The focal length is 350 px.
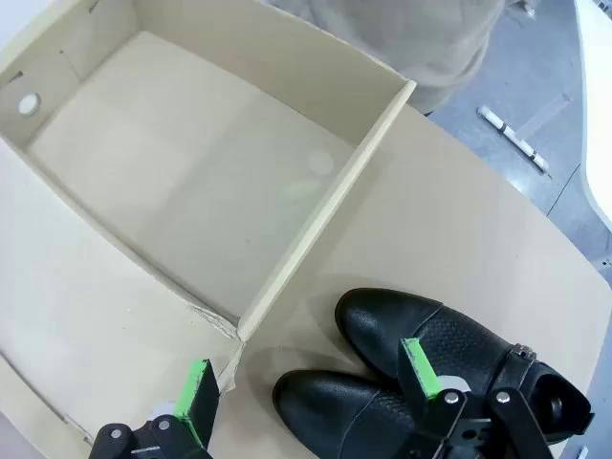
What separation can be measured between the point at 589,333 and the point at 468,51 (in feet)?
1.354

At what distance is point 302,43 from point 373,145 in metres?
0.118

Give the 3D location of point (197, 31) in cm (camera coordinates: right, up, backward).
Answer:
(-11.3, 21.5, -30.8)

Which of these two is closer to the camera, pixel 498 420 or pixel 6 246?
pixel 498 420

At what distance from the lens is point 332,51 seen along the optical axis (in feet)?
0.806

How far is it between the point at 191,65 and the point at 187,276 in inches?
9.19

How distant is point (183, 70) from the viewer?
340 millimetres

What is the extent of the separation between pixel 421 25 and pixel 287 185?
258mm

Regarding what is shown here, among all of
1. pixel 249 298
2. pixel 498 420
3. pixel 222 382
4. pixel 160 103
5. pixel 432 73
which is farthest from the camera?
pixel 432 73

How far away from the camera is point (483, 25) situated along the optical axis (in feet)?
1.091

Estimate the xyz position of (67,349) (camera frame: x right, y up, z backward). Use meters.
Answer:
(-0.173, -0.082, -0.202)

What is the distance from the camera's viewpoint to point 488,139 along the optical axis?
146.8 cm

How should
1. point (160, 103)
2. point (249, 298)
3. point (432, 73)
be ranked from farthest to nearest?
point (432, 73) → point (160, 103) → point (249, 298)

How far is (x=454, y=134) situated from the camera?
144.2 centimetres

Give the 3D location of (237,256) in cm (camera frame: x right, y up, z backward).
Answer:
(-6.0, -1.8, -30.1)

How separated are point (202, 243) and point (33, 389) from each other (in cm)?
22.8

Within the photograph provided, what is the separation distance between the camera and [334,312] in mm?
300

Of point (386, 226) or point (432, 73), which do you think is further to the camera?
point (432, 73)

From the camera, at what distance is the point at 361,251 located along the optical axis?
0.318m

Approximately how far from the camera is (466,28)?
33.7 cm

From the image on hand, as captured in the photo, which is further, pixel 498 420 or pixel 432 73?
pixel 432 73

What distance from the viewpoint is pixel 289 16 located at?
233 millimetres

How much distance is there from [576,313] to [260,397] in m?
0.392
